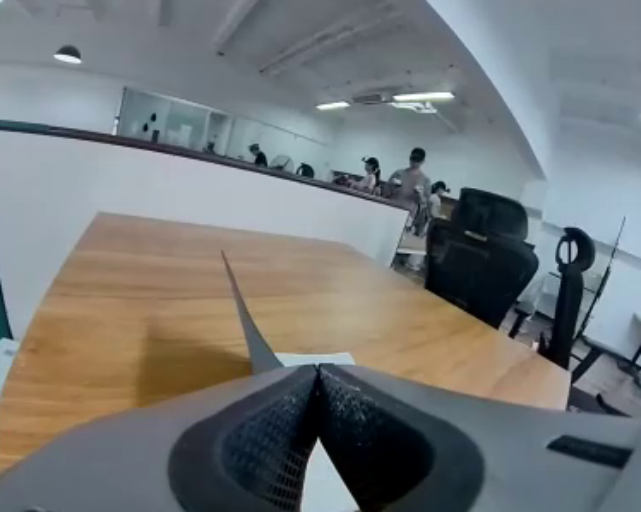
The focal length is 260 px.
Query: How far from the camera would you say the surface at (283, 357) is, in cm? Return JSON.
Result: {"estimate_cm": 34.4}
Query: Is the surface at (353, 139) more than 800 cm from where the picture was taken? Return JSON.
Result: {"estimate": false}
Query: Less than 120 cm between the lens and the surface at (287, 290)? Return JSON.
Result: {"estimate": true}
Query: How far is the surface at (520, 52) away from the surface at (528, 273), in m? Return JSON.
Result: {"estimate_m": 2.488}
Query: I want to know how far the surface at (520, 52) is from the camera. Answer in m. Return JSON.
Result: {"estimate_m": 1.754}
